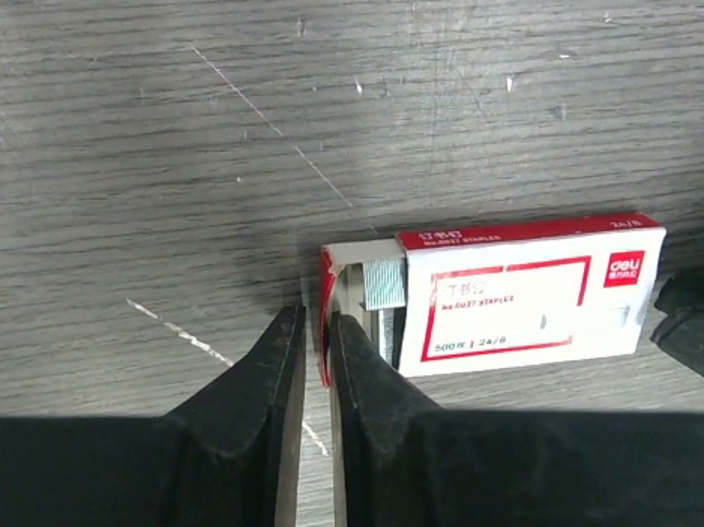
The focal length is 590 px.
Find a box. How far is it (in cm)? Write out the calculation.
Location: (530, 293)
Opposite edges: (322, 312), (653, 283)
Apparent size = √((653 - 322)² + (312 - 283)²) = 332 px
Physical size ≈ 8.6 cm
Depth = focal length × physical size / apparent size = 590 × 8.6 / 332 = 15.3 cm
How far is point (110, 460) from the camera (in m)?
0.032
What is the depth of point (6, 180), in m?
0.122
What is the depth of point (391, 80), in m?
0.126
